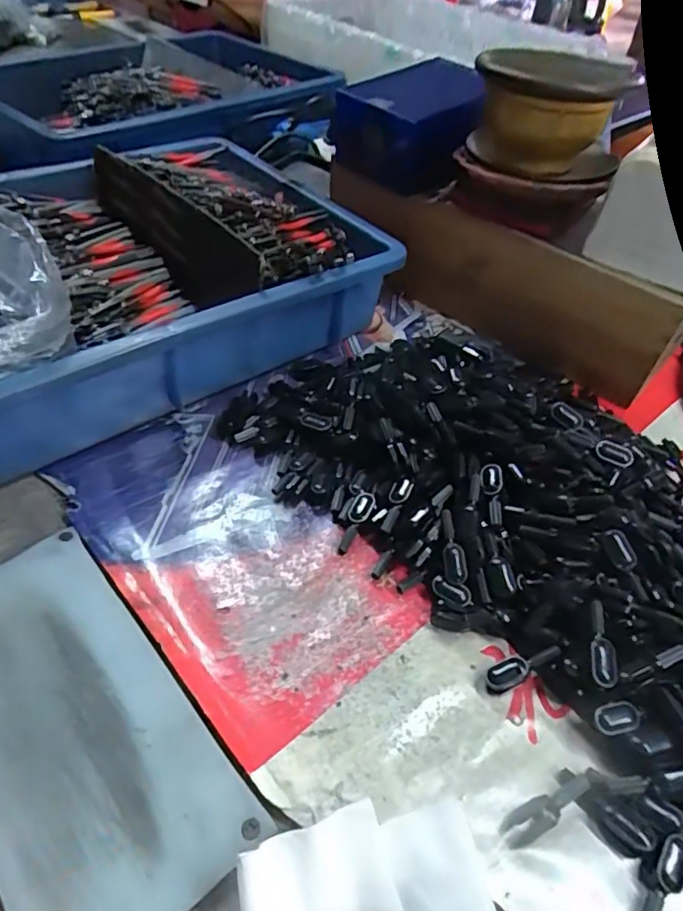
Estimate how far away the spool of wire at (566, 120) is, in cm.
44.1
